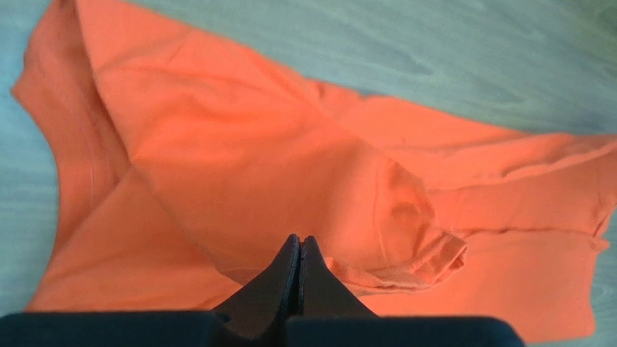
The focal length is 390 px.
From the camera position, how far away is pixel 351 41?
0.317 m

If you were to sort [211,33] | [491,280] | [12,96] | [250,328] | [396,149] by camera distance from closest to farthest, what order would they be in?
[250,328] < [12,96] < [211,33] < [396,149] < [491,280]

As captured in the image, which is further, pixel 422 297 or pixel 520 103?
pixel 520 103

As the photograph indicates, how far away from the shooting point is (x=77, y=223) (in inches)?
9.18

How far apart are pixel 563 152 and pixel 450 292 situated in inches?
8.05

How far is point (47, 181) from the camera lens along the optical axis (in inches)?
8.92

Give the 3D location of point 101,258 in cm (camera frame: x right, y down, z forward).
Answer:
(-12.5, 5.2, 23.7)

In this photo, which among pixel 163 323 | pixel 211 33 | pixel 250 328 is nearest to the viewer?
pixel 163 323

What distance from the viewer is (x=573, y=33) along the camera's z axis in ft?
1.498

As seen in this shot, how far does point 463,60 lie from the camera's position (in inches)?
14.78

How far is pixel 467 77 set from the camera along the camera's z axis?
37.8cm

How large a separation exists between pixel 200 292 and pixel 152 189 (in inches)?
2.98

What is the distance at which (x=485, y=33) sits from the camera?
0.388m

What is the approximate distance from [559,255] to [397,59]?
31.4 cm

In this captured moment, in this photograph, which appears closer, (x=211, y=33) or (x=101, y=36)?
(x=101, y=36)

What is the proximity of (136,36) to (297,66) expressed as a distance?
110 mm

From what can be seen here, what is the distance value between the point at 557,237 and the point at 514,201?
0.290 ft

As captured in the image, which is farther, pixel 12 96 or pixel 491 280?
pixel 491 280

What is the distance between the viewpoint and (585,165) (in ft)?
1.490

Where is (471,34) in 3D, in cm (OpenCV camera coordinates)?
(15.6, -13.3, 37.8)

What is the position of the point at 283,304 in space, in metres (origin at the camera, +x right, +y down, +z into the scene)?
(-0.005, 0.028, 0.082)

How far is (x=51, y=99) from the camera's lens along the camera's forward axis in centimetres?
22.5

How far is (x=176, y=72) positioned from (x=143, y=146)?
5.0 centimetres
